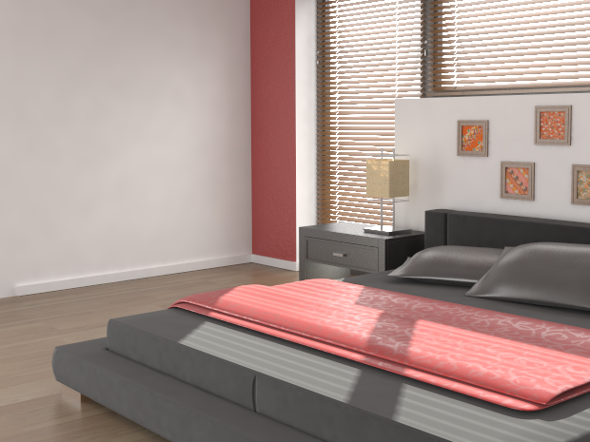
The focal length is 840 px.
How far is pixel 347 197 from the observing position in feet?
19.3

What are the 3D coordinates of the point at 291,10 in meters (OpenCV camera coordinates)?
(-0.02, -1.48, 5.88)

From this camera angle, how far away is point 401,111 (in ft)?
16.7

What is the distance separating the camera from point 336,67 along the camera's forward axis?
5.86 m

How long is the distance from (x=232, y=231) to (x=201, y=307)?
2891mm

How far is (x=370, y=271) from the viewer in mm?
4785

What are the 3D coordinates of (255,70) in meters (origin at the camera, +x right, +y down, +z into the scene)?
(-0.29, -1.12, 6.22)

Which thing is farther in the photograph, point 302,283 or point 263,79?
point 263,79

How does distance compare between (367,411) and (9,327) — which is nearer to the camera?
(367,411)

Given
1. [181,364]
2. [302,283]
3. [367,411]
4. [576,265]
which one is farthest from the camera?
[302,283]

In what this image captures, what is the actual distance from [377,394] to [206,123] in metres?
3.90

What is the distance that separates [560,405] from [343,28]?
3.96 m

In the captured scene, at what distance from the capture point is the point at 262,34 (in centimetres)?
613

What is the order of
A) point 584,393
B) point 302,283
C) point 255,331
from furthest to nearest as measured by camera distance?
point 302,283 → point 255,331 → point 584,393

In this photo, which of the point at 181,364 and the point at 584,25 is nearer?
the point at 181,364

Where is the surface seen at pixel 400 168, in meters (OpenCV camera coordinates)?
(0.60, -0.30, 4.87)

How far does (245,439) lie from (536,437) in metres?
0.80

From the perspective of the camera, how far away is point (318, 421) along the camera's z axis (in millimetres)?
2426

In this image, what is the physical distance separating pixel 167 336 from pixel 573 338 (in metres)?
1.40

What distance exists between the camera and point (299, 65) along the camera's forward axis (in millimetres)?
5919

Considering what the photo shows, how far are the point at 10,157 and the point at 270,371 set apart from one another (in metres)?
3.06

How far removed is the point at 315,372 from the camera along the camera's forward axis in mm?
2637

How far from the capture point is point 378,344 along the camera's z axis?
278cm
